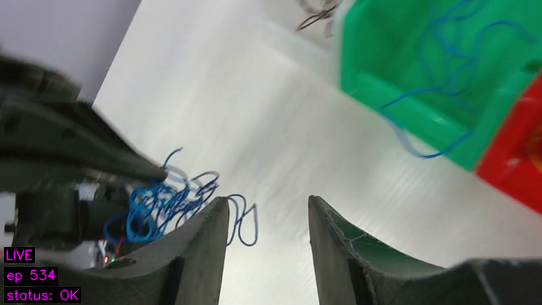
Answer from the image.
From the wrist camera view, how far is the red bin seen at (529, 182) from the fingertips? 149 millimetres.
